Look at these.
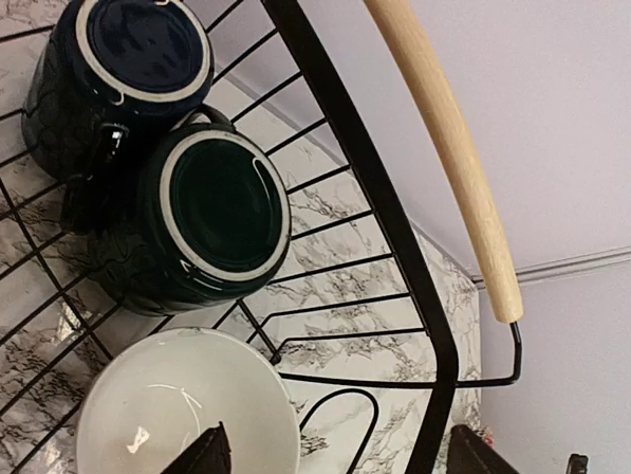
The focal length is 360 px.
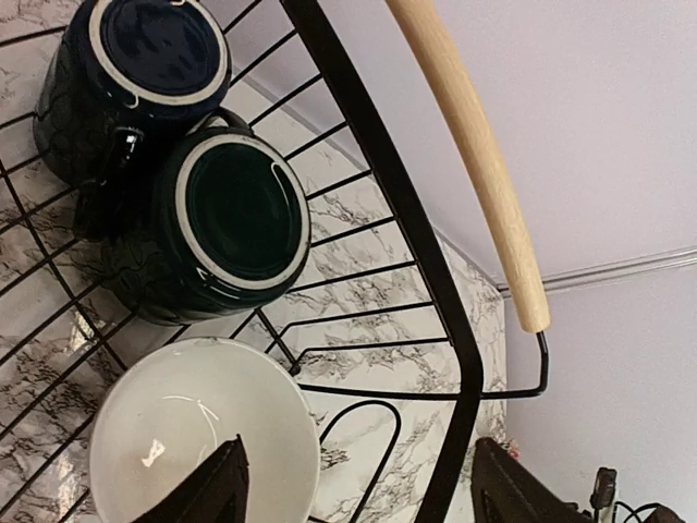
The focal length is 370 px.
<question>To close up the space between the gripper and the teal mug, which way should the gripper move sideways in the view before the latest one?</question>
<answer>left</answer>
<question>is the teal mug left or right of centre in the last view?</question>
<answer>left</answer>
